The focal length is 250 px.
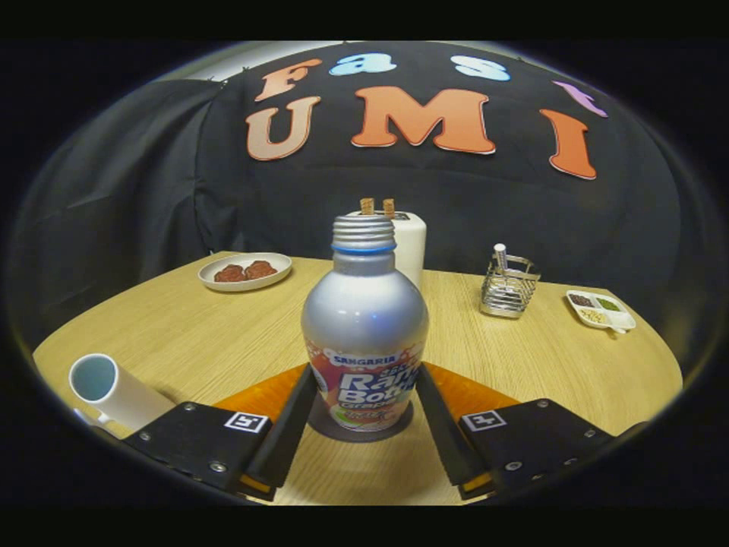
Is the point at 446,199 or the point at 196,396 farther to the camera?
the point at 446,199

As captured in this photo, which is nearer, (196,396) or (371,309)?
(371,309)

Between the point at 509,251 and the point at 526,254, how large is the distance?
0.059 metres

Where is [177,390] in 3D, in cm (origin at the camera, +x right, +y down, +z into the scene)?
(-21.1, 15.1, 18.0)

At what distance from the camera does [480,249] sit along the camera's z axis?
2.204 feet

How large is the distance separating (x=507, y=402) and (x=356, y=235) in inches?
4.53

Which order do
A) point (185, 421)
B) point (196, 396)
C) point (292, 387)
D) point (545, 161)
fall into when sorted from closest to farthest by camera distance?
point (185, 421)
point (292, 387)
point (196, 396)
point (545, 161)

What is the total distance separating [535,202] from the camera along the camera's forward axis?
0.553 metres

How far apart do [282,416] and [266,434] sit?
0.052 ft

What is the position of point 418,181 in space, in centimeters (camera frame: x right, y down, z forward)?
(15.4, -30.1, 64.4)

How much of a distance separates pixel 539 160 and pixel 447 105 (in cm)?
32.3

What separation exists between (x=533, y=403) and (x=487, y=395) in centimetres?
2.8

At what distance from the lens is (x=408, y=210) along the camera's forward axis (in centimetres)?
69.2

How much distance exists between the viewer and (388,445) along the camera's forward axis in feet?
0.504

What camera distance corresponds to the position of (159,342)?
254 mm

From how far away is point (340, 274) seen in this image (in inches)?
4.40

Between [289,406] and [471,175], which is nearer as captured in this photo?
[289,406]

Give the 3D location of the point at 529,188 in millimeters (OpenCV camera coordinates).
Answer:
(478, -285, 543)

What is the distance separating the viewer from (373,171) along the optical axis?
0.667m

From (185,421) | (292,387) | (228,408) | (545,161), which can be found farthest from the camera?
(545,161)

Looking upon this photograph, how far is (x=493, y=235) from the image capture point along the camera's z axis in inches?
25.24

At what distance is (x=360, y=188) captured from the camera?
70.2cm

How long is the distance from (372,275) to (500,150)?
0.695 metres
